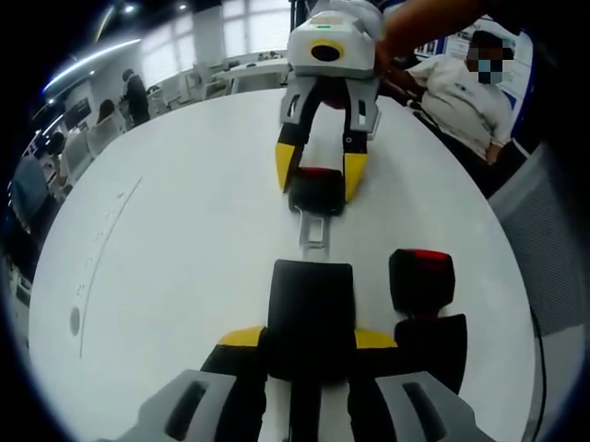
Q: Length of the straight line joining point 235,343 and point 150,285 in cm? A rough figure will do.
A: ~11 centimeters
Q: How much distance lies between point 281,274 and point 442,254, point to point in cm? A rough figure will do.
A: ~12 centimeters
Q: Which is the more distant of point 235,343 and point 150,285?
A: point 150,285
Q: For this image, determine the depth of point 442,254. Give it in cm. A rough figure will do.
A: ~12 centimeters
Q: Point 281,274 and point 216,208: which of them is farther from the lens?
A: point 216,208
Q: Checking: how far is point 192,337 from my camera right now in cm? A rough figure will do.
A: ~12 centimeters
Q: How far does the camera sit from point 368,233 in cm? A rough figure will do.
A: ~17 centimeters
